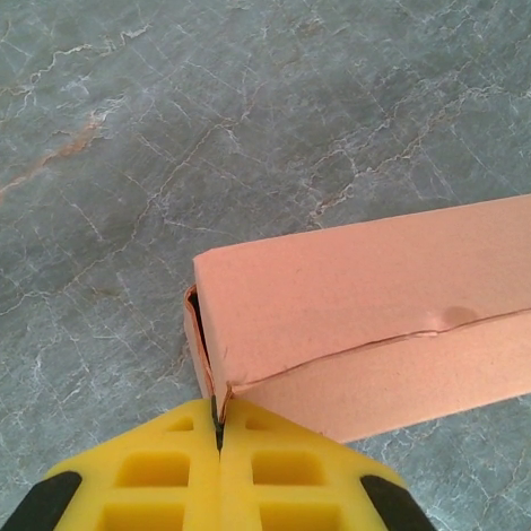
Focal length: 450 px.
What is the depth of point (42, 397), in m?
0.184
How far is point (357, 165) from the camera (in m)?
0.222
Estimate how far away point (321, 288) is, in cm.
9.2
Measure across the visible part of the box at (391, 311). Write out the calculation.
Physical size ≈ 4.9 cm
Opposite edges: (376, 220), (411, 423)
Size in the image = √((411 - 376)² + (423 - 220)²) = 206 px
